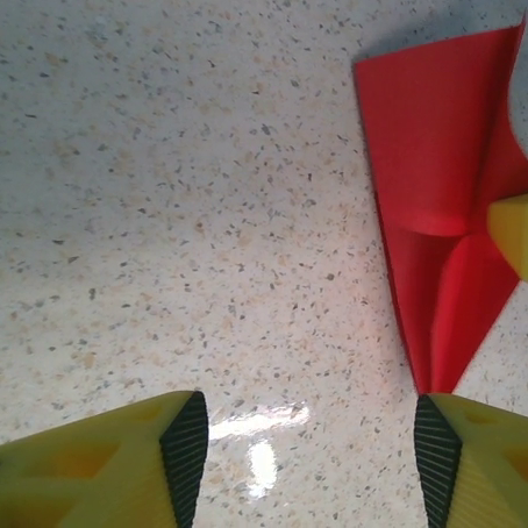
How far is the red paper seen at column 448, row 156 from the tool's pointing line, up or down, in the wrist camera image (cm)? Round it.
up by 1 centimetre
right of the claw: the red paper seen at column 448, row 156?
yes
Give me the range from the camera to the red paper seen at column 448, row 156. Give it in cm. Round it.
23 centimetres
